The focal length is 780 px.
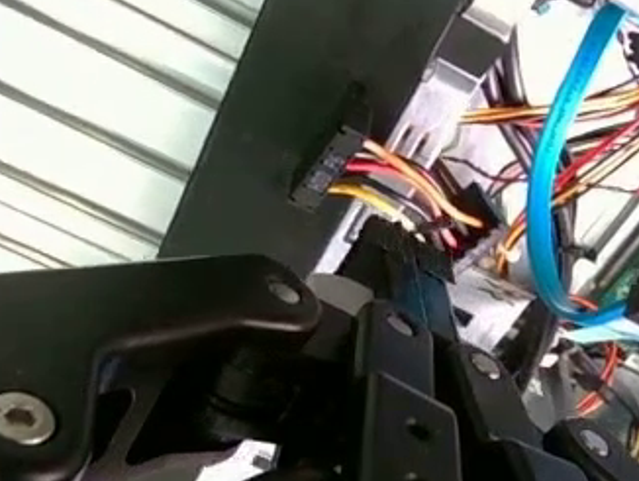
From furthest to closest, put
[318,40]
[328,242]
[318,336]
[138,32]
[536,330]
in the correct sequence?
[138,32] > [536,330] > [328,242] > [318,40] > [318,336]

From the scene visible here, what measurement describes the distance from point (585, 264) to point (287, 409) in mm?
288

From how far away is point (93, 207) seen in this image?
0.39 metres

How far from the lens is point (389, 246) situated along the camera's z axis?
0.516 feet

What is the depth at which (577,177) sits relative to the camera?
0.28 m

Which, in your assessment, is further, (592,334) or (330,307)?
(592,334)

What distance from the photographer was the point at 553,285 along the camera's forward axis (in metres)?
0.21

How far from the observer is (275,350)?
4.17 inches

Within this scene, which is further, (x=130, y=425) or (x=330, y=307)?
(x=330, y=307)

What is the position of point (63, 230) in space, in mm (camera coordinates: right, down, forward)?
(-130, -4, 401)

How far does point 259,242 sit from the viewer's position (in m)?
0.19

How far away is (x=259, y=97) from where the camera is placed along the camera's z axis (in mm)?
173

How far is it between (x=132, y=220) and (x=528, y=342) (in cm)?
20.6

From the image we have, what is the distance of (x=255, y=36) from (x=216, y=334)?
8.7 cm

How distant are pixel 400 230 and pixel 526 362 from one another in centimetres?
14.6

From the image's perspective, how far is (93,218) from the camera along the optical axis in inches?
15.60

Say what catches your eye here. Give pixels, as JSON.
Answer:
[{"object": "blue cable", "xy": [545, 160]}]

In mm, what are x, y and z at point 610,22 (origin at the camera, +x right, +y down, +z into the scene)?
(84, -62, 228)
